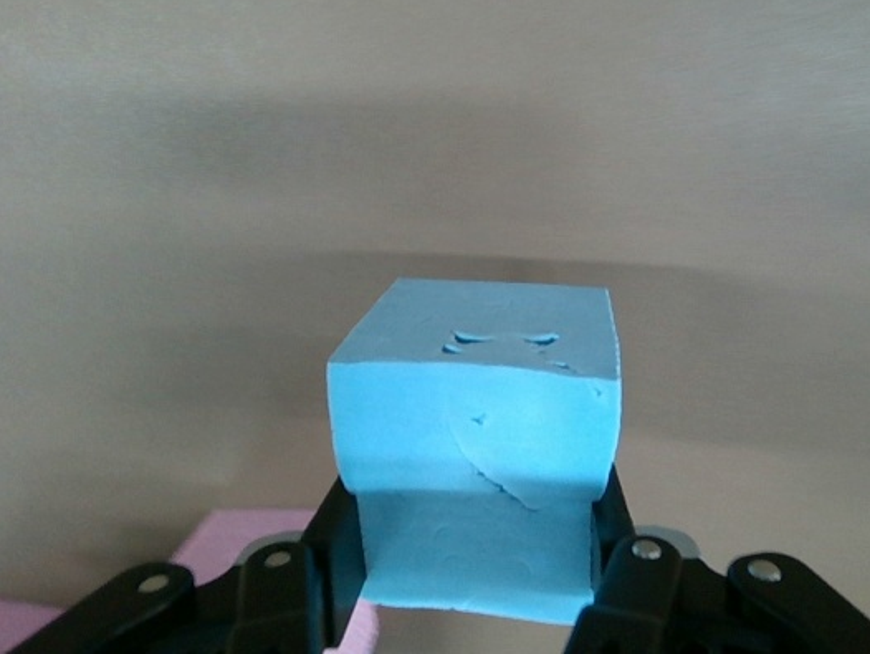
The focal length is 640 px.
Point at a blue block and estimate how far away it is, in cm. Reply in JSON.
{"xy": [473, 389], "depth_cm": 12.7}
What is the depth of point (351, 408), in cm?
13.0
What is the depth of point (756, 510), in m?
0.25
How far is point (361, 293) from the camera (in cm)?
24.2
